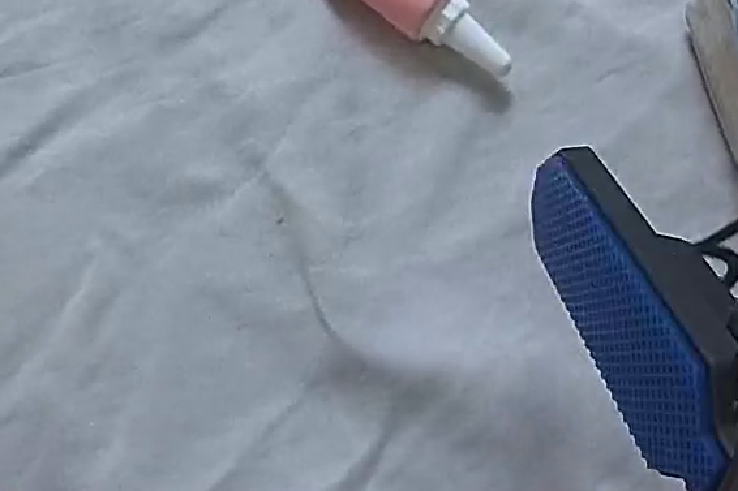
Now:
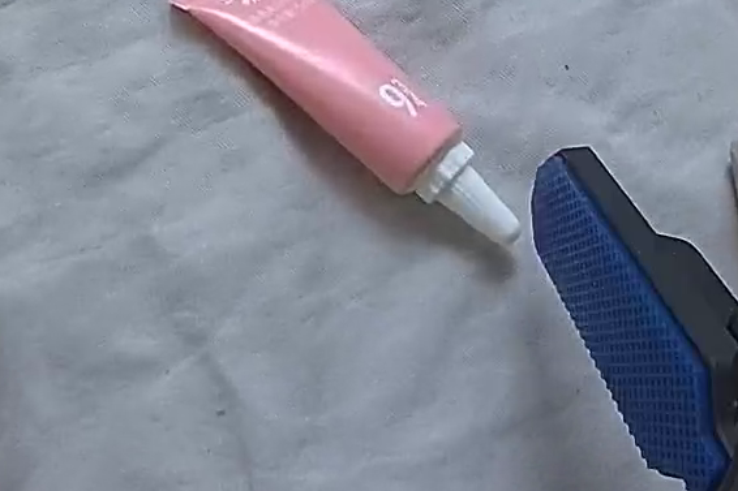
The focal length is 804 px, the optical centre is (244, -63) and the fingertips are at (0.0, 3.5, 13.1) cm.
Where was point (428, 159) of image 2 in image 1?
[434, 4]
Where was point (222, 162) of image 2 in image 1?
[271, 21]
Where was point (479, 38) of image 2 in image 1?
out of view
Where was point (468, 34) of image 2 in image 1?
out of view
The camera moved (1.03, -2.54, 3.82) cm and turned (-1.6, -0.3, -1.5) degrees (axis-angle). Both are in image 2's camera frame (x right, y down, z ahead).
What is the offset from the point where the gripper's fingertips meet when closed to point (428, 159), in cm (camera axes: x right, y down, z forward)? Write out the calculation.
Same point in image 1: (434, 4)
Lens distortion: small
With the camera's turn undone = (434, 4) rotated by (1.6, 0.3, 1.5) degrees = (437, -13)
Parallax in y = -13 - 159 = -172 px
Pixels from centre = -13 - (-63) = 50 px
Depth = (focal length * move down - pixels from centre * move ahead) / parallax = (804 * (-2.54) - 50 * 3.82) / (-172) = (-2042.16 - 191) / (-172) = -2233.16 / (-172) = 13.0 cm
Right of the camera ≈ 3.1 cm
Down from the camera ≈ 3.8 cm
From the fingertips = (right, down, depth) - fingertips = (3.1, 3.8, 13.0) - (0.0, 3.5, 13.1) = (3.1, 0.3, -0.1) cm
If I closed now, would that point be between the fingertips? maybe
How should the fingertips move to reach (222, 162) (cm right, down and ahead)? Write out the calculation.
Same point in image 1: (271, 21)
Lens distortion: small
With the camera's turn undone = (271, 21) rotated by (1.6, 0.3, 1.5) degrees = (273, -1)
Parallax in y = -1 - 162 = -163 px
Pixels from centre = -1 - (-63) = 62 px
Depth = (focal length * move down - pixels from centre * move ahead) / parallax = (804 * (-2.54) - 62 * 3.82) / (-163) = (-2042.16 - 236.84) / (-163) = -2279 / (-163) = 14.0 cm
Right of the camera = (x - centre x) * depth / focal length = (222 - 244) * 14.0 / 804 = -0.4 cm
Down from the camera = (y - centre y) * depth / focal length = (162 - (-63)) * 14.0 / 804 = 3.9 cm
From the fingertips = (right, down, depth) - fingertips = (-0.4, 3.9, 14.0) - (0.0, 3.5, 13.1) = (-0.4, 0.4, 0.9) cm
If I closed now, would that point be between the fingertips? maybe
